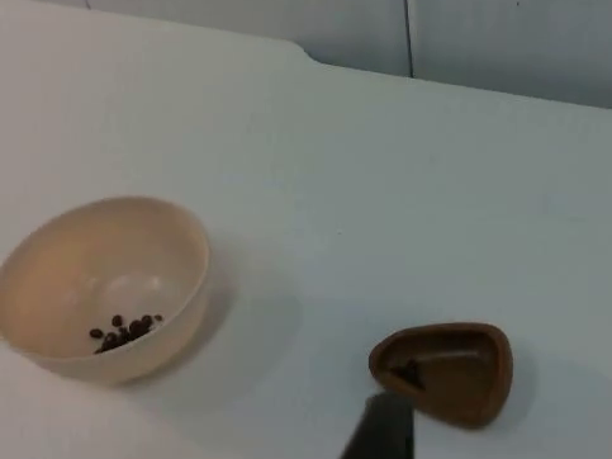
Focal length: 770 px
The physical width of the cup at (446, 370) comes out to 9.1 cm.
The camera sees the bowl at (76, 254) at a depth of 57.4 cm.
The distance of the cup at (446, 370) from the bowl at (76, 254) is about 28.6 cm.
